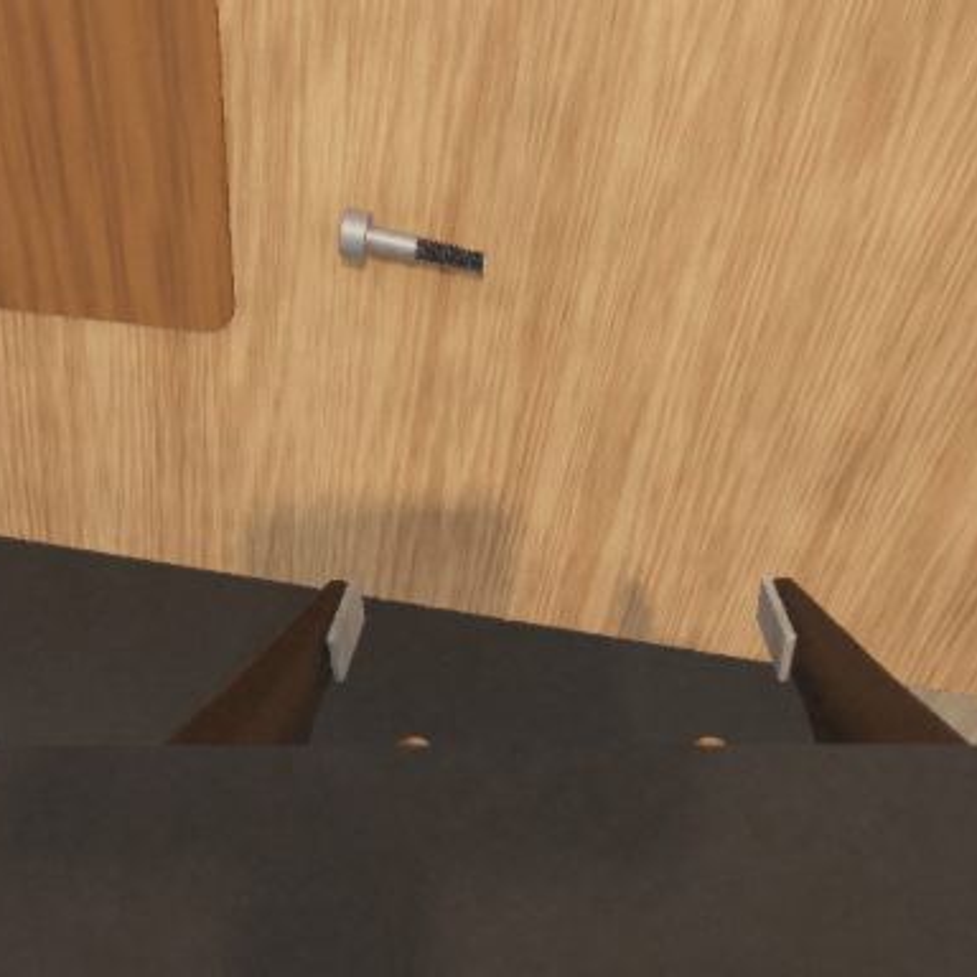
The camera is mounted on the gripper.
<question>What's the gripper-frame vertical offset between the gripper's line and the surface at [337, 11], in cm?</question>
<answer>up by 10.5 cm</answer>
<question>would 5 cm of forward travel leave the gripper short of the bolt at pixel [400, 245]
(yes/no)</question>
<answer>yes</answer>
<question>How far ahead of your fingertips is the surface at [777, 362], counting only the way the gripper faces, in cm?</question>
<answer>13.6 cm</answer>
